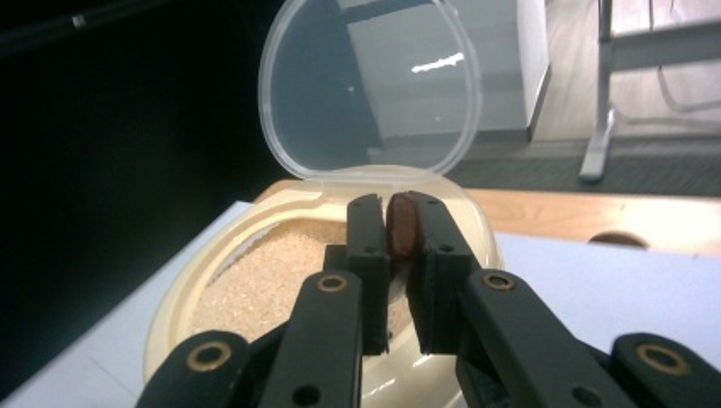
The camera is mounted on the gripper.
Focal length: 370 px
camera-to-rice near [271, 272] minus camera-to-spoon handle near [400, 228]?
14.3cm.
Which of the spot at [92, 298] and the spot at [288, 267] is at the front, depth-wise?
The spot at [288, 267].
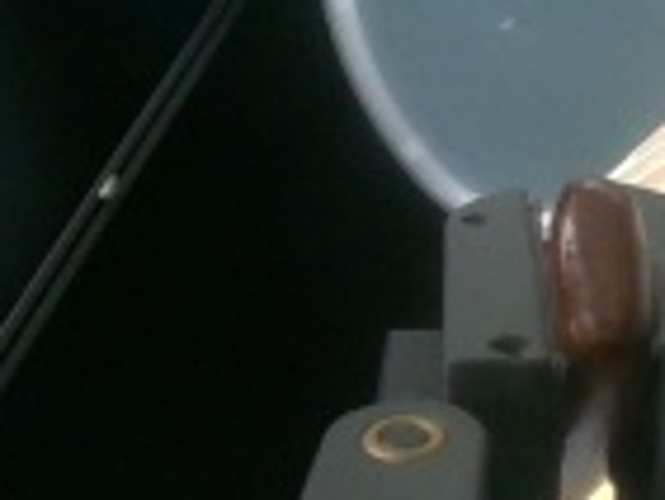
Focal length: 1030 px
camera-to-spot at [360, 139] minus camera-to-spot at [639, 497]?
142.1cm.
Which of the spot at [49, 49] and the spot at [507, 21] is at the front, depth-wise?
The spot at [507, 21].
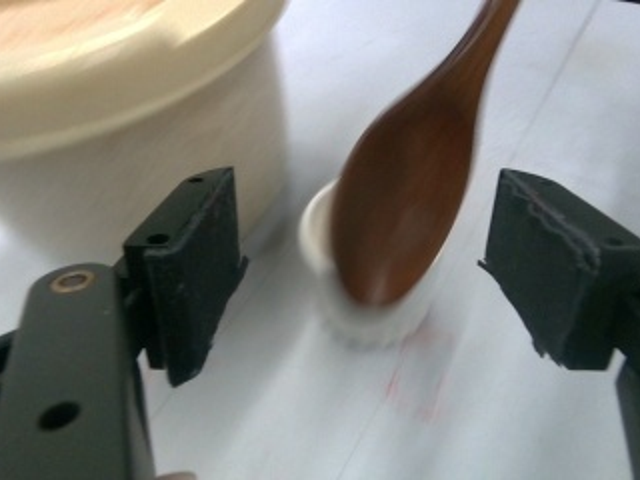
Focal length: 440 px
camera-to-small white cup near [369, 321] minus camera-to-brown wooden spoon near [407, 189]?
4.4cm.
Which of the spot at [207, 367] and the spot at [495, 89] is at the front, depth-wise?
The spot at [207, 367].
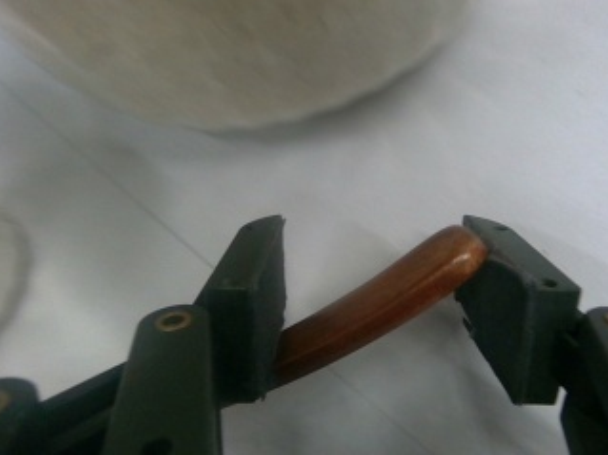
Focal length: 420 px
camera-to-spot at [513, 122] minus camera-to-brown spoon near [380, 301]?
4.3cm.
Which of the spot at [412, 358] and the spot at [73, 315] is at the front, depth-wise?
The spot at [412, 358].
